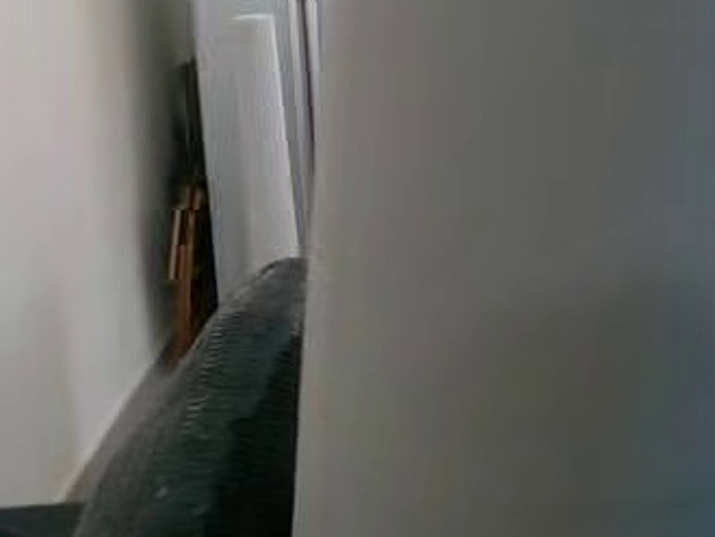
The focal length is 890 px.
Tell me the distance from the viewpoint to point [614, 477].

6.3 centimeters

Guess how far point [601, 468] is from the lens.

6.2 centimeters

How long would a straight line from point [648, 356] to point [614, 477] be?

1.0 centimeters

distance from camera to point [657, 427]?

6.1 centimeters

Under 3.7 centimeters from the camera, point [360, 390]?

nope

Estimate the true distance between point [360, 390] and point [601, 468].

1.8 centimeters

